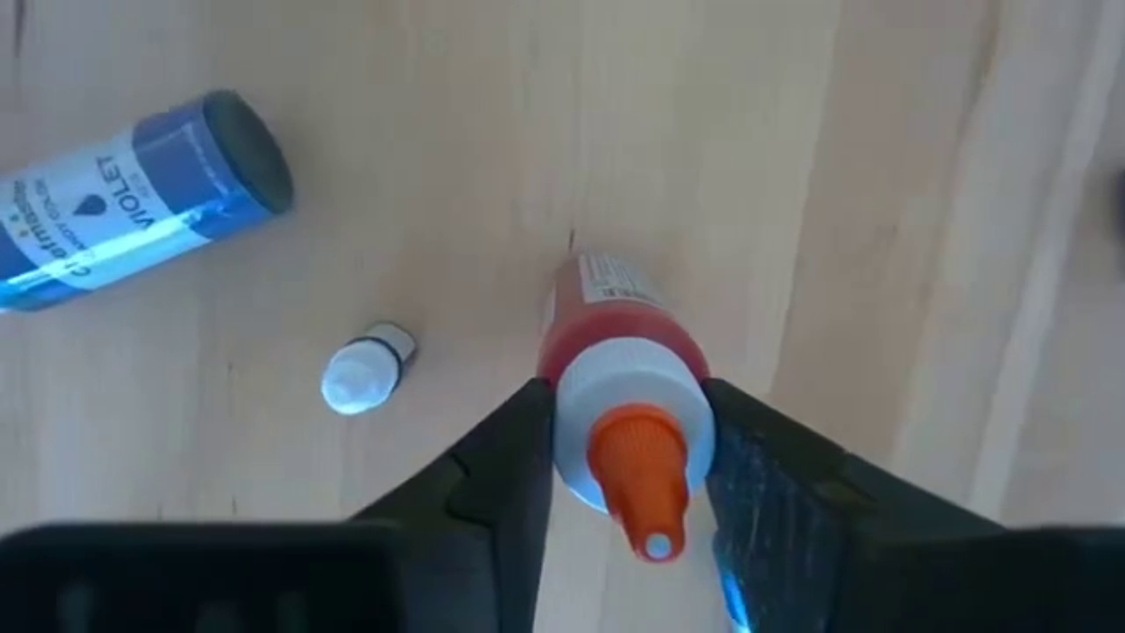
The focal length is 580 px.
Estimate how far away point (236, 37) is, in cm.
16.6
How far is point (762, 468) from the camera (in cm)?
7.6
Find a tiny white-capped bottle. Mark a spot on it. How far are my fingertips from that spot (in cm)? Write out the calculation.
Where the fingertips would meet: pixel (615, 415), depth ≈ 10.9 cm
Tiny white-capped bottle: pixel (370, 363), depth ≈ 15.1 cm
Ahead = object depth - fingertip depth = 15.1 - 10.9 = 4.2 cm
Right of the fingertips ≈ -6.0 cm
Down from the fingertips ≈ -0.6 cm
Total distance = √(ahead² + right² + down²) = √(4.2² + (-6.0)² + (-0.6)²) = 7.3 cm
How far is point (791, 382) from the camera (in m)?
0.194
